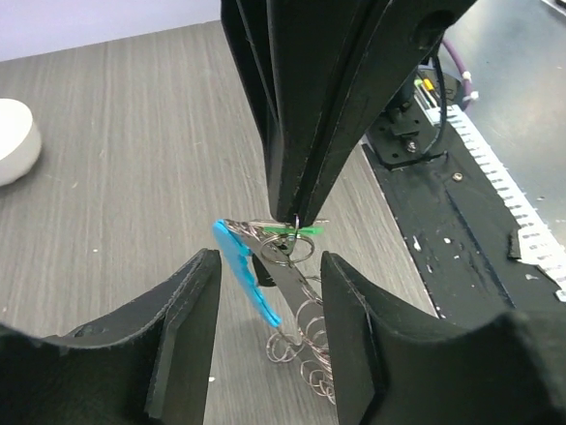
A string stretched from the spot at (289, 158) to the spot at (389, 194) would measure 28.8 centimeters.
Between the spot at (26, 174) and the spot at (289, 158), the object deeper in the scene is the spot at (26, 174).
As for the spot at (389, 194) and the spot at (388, 79), the farther away is the spot at (389, 194).
The distance between the camera and the spot at (139, 342) comes out to 6.3 centimeters.
